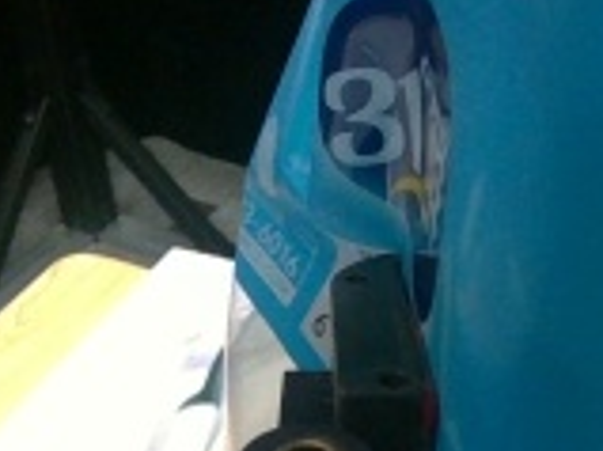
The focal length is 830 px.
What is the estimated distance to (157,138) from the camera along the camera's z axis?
1.795 metres

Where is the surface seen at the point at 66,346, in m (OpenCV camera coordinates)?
(-0.153, 0.080, 0.538)

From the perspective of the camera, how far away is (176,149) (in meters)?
1.771

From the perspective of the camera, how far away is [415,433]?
3.04 inches

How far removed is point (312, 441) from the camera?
0.234ft

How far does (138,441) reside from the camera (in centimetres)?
45.3

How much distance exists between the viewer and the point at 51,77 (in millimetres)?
1449

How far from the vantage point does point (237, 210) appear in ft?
5.350

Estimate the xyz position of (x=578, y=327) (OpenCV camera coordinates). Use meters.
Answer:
(0.018, 0.007, 0.053)

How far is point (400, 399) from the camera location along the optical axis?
7.8 centimetres

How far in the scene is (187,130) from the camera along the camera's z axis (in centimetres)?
164.8

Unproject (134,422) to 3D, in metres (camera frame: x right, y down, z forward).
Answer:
(-0.095, 0.113, 0.463)

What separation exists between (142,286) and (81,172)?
1049 millimetres
